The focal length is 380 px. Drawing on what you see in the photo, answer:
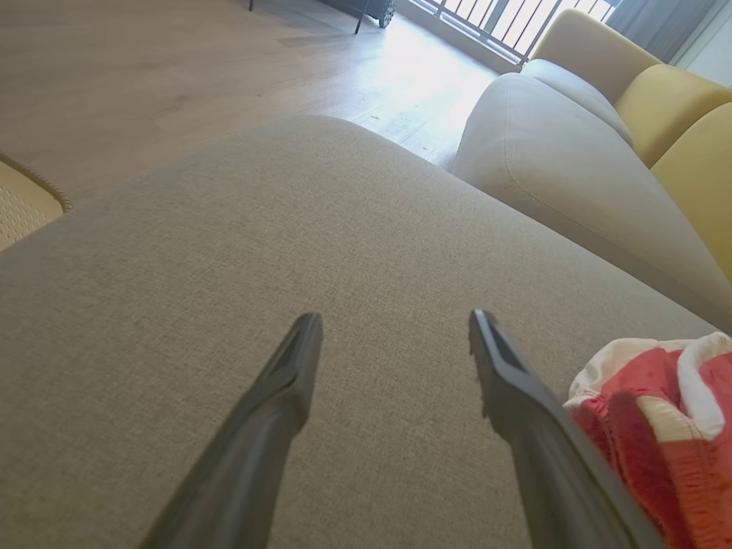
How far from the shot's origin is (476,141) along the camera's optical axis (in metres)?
0.866

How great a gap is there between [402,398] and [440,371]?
0.031m

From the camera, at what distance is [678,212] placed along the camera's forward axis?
82.3 centimetres

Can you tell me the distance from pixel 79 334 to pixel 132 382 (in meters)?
0.037

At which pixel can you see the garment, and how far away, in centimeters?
(706,448), 14.9 centimeters

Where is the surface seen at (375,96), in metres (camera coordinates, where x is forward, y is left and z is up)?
(1.589, -0.039, 0.763)

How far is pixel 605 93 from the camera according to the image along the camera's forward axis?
2139 millimetres

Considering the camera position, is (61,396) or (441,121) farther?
(441,121)

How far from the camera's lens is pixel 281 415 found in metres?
0.079

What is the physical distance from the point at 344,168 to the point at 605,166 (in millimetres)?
758

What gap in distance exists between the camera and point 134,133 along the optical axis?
3.001 feet

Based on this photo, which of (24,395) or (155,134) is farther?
(155,134)

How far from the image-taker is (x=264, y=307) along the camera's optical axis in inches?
8.31

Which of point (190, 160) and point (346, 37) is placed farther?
point (346, 37)

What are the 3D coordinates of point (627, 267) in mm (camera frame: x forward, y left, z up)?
(604, -443, 11)

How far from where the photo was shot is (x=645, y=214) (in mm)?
681

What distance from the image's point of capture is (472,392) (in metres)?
0.214

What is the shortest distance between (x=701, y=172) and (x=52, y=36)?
6.411 feet
